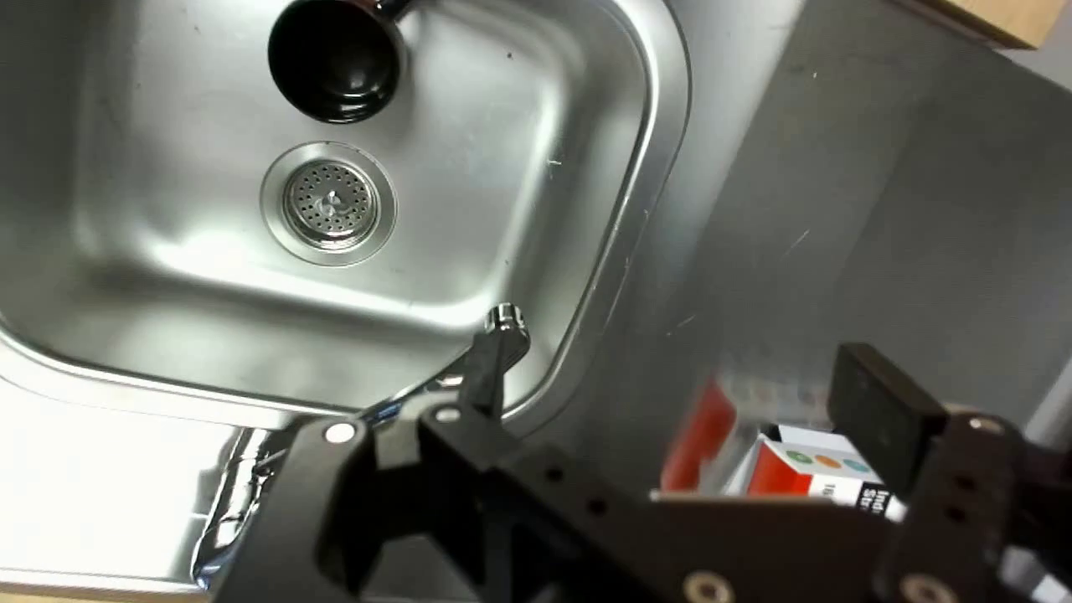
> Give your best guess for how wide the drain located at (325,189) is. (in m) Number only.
0.117
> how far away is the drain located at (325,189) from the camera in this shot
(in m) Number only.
0.564
